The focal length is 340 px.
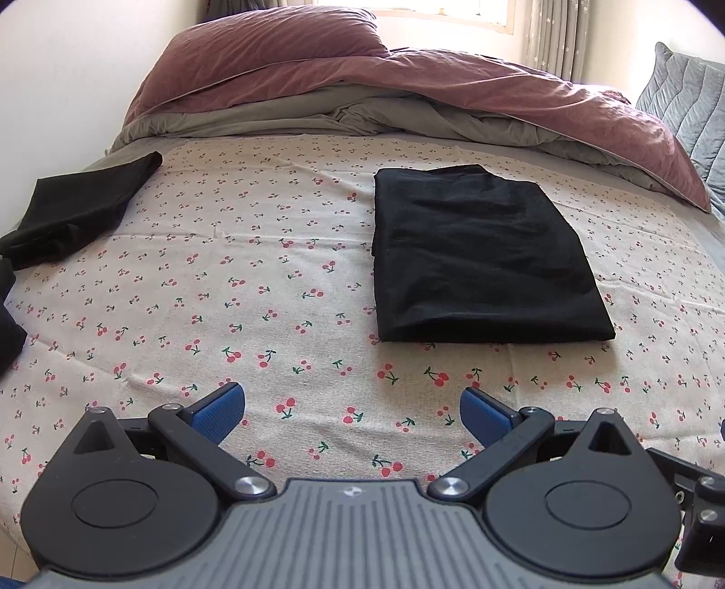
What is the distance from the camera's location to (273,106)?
62.0cm

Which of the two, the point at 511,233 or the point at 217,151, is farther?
the point at 217,151

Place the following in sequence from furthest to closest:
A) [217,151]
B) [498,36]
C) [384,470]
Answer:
[498,36], [217,151], [384,470]

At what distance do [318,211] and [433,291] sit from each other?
20.3 centimetres

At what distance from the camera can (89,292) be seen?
0.949 feet

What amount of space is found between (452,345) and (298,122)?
59.1cm

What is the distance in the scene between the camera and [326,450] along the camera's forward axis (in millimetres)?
190

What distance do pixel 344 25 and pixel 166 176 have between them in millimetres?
514

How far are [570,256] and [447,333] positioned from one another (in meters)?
0.181

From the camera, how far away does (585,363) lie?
228 mm

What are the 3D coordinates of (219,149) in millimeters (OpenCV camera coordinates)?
(-253, -302, 550)

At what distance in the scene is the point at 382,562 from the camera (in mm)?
42

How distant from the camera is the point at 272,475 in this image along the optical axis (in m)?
0.177

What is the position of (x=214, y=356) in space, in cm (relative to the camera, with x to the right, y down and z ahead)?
(-10.5, 3.5, 23.9)

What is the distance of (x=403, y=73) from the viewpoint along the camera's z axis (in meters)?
0.556

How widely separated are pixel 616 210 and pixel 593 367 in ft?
1.380

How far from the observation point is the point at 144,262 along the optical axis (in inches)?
12.81

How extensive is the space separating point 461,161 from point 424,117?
15.9 centimetres

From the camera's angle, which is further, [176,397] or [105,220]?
[105,220]

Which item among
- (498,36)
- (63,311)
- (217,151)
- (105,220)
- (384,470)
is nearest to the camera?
(384,470)

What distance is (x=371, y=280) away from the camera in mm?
298

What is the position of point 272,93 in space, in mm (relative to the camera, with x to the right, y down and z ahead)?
(-177, -474, 612)
